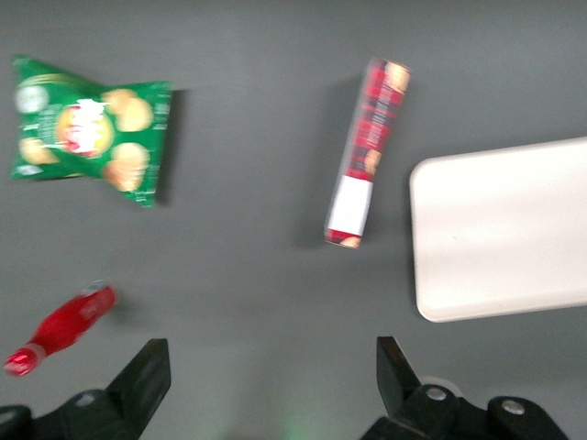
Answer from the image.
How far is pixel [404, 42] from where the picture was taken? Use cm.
Approx. 50.0 centimetres
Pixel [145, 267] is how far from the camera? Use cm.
Approx. 57.4 centimetres
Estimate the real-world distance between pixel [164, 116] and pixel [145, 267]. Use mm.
Approx. 243 millimetres
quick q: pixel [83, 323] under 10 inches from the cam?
No
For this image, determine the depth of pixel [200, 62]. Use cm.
Approx. 50.4 centimetres
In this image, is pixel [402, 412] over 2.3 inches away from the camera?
Yes
